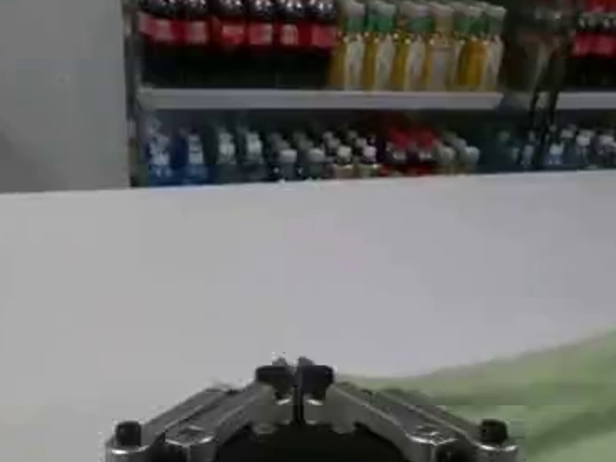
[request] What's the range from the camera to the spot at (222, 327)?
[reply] 323mm
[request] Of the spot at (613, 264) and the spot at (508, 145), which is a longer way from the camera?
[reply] the spot at (508, 145)
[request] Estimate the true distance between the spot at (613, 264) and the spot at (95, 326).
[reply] 390mm
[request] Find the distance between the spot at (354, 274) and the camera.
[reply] 397mm
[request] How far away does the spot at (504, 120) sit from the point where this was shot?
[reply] 1456mm
